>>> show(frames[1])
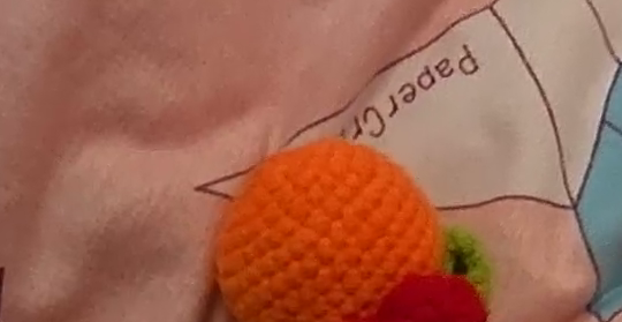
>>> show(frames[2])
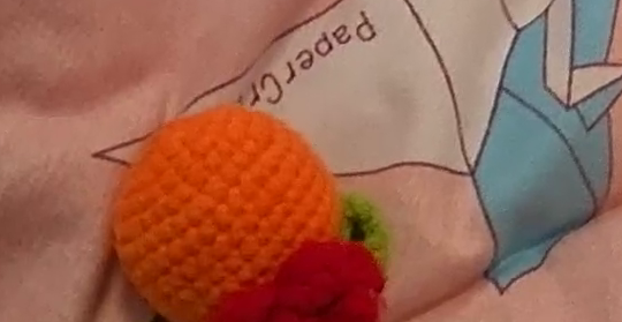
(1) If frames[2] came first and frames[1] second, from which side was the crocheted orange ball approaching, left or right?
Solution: left
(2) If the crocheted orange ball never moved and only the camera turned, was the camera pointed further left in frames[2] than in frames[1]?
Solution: no
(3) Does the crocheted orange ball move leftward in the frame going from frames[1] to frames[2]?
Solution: yes
